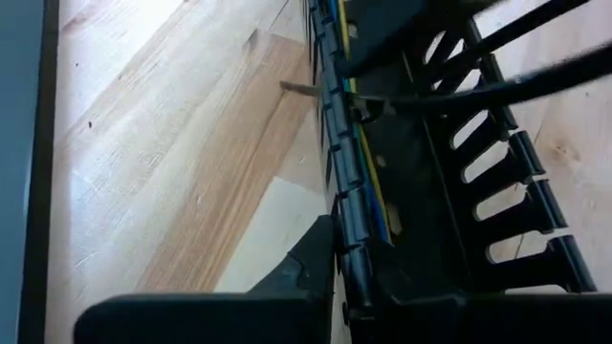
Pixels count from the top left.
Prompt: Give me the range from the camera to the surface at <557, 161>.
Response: 13.4 cm

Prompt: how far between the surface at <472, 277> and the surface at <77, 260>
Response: 14.6 cm

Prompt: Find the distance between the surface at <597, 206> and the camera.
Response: 12.7 cm

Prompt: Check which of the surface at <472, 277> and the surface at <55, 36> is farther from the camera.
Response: the surface at <55, 36>

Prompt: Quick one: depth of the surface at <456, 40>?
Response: 11.8 cm

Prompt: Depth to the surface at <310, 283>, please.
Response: 6.1 cm

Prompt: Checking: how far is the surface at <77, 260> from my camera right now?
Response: 11.7 cm

